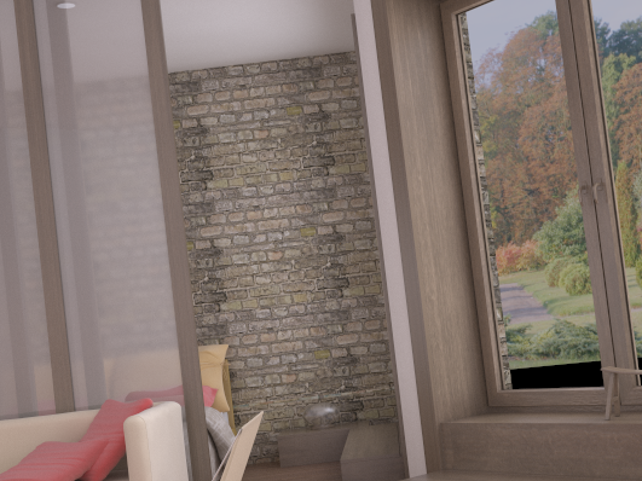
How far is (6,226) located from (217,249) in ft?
9.42

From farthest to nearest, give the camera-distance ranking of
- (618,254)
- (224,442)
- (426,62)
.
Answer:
(224,442) > (426,62) > (618,254)

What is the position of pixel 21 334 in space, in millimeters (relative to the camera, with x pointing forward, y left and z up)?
(6002, 1649, -518)

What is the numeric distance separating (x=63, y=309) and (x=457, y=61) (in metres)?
2.54

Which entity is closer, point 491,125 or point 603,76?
point 603,76

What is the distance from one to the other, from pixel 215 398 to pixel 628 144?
14.4ft

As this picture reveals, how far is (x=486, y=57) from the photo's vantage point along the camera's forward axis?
18.5 feet

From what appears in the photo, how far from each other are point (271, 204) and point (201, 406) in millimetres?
3159

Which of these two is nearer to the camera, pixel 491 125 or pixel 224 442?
pixel 491 125

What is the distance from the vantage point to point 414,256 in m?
5.59

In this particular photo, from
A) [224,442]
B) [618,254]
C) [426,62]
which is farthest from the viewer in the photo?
[224,442]

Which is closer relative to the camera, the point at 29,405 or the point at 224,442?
the point at 29,405

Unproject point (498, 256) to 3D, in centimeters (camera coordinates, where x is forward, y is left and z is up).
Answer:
(564, -94, -9)

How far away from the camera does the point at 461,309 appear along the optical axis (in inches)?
225

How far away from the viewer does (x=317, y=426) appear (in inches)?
330

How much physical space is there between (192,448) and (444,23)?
8.84 feet

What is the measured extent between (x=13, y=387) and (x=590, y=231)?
3.23 metres

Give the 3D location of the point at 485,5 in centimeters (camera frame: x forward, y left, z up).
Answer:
(564, -87, 124)

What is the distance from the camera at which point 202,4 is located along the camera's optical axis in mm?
7155

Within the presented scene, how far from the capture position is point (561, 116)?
5.27 meters

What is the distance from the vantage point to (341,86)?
8800 mm

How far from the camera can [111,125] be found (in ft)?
19.7

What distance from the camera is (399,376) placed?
5774mm
